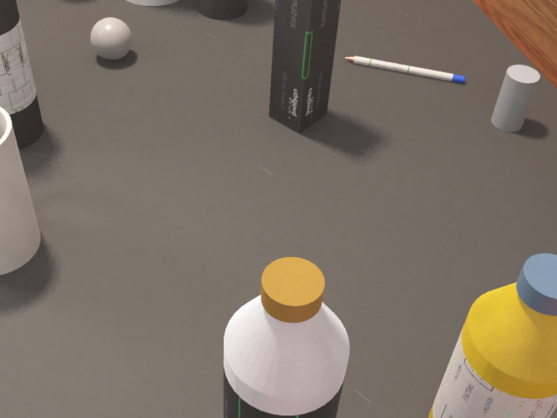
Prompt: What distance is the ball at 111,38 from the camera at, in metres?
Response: approx. 0.727 m

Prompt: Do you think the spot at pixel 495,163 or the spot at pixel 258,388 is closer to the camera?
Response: the spot at pixel 258,388

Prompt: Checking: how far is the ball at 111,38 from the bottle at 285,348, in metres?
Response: approx. 0.480 m

